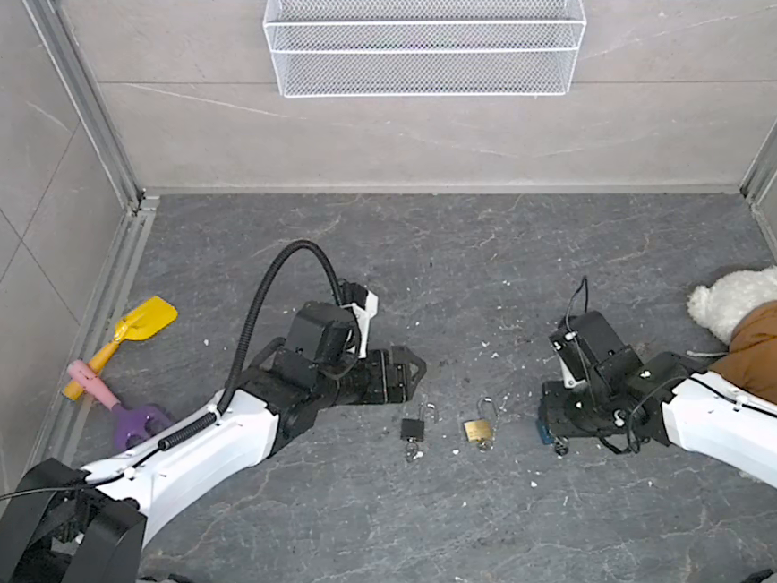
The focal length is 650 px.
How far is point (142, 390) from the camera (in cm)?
97.4
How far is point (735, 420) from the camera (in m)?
0.549
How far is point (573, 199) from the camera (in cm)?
121.9
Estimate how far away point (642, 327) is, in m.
1.044
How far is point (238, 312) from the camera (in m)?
1.060
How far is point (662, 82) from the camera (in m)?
1.092
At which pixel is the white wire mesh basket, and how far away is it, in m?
(320, 47), 0.956 m
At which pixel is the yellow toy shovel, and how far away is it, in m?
(157, 312), 1.055 m
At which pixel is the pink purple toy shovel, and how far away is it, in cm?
(124, 419), 94.0 cm
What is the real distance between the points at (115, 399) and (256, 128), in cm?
50.5
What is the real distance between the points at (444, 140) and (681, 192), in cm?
46.9
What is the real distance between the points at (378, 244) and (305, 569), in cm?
53.8
